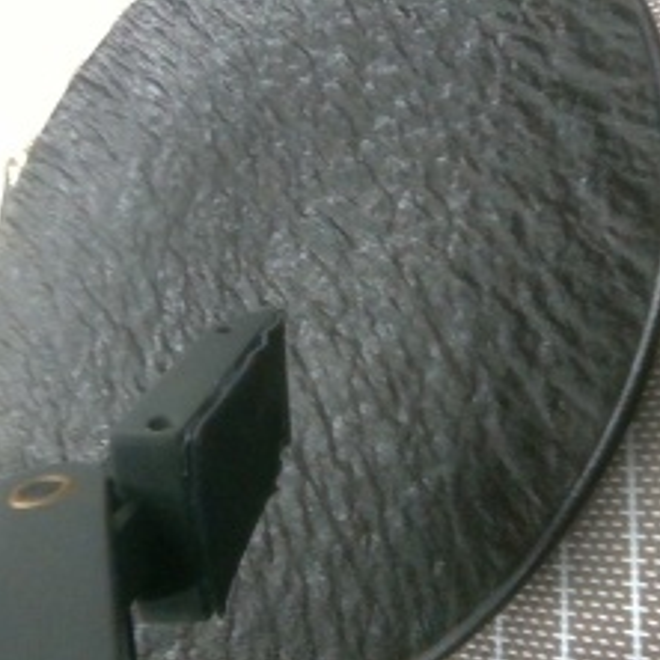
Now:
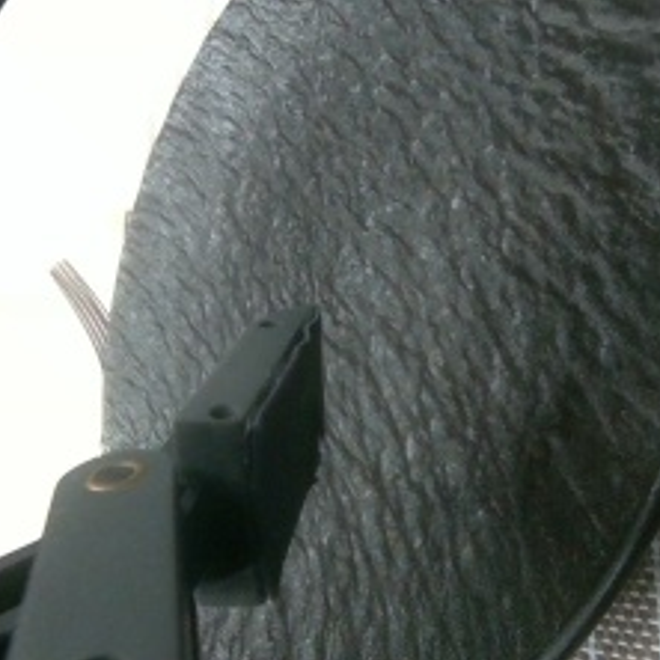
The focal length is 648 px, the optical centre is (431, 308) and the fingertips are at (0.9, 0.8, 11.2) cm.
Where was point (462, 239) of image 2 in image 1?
[406, 238]
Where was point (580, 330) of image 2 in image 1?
[522, 331]
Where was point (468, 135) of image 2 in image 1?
[421, 143]
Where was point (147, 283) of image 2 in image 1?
[35, 239]
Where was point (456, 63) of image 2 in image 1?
[415, 76]
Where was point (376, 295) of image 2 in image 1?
[309, 281]
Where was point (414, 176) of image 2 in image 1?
[361, 173]
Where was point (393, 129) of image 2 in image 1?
[343, 124]
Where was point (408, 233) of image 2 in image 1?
[350, 226]
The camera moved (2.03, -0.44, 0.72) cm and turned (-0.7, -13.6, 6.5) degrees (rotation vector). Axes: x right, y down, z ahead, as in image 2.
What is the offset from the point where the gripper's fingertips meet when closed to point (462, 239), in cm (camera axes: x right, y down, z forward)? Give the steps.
Same point in image 1: (406, 238)
Lens distortion: small
Without the rotation = (406, 238) rotated by (0.7, 13.6, -6.5) degrees = (553, 223)
Shift in x = 553 − 462 = 91 px
Pixels from centre = 553 − 431 = 122 px
Depth = (focal length × move right − pixels from centre × move ahead) ÷ shift = (648 × 2.03 − 122 × 0.72) ÷ 91 = (1315.44 − 87.84) ÷ 91 = 1227.6 ÷ 91 = 13.5 cm
Right of the camera = (x − centre x) × depth ÷ focal length = (462 − 431) × 13.5 ÷ 648 = 0.6 cm
Down from the camera = (y − centre y) × depth ÷ focal length = (239 − 308) × 13.5 ÷ 648 = -1.4 cm
Offset = (right, down, depth) − fingertips = (0.6, -1.4, 13.5) − (0.9, 0.8, 11.2) = (-0.3, -2.2, 2.3) cm
If I closed now, would that point be between the fingertips? no
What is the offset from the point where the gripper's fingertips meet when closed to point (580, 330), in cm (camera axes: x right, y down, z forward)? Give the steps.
Same point in image 1: (522, 331)
Lens distortion: small
Without the rotation = (522, 331) rotated by (0.7, 13.6, -6.5) degrees = (689, 304)
Shift in x = 689 − 580 = 109 px
Pixels from centre = 689 − 431 = 258 px
Depth = (focal length × move right − pixels from centre × move ahead) ÷ shift = (648 × 2.03 − 258 × 0.72) ÷ 109 = (1315.44 − 185.76) ÷ 109 = 1129.68 ÷ 109 = 10.4 cm
Right of the camera = (x − centre x) × depth ÷ focal length = (580 − 431) × 10.4 ÷ 648 = 2.4 cm
Down from the camera = (y − centre y) × depth ÷ focal length = (330 − 308) × 10.4 ÷ 648 = 0.4 cm
Offset = (right, down, depth) − fingertips = (2.4, 0.4, 10.4) − (0.9, 0.8, 11.2) = (1.5, -0.4, -0.8) cm
If I closed now, would that point be between the fingertips? yes
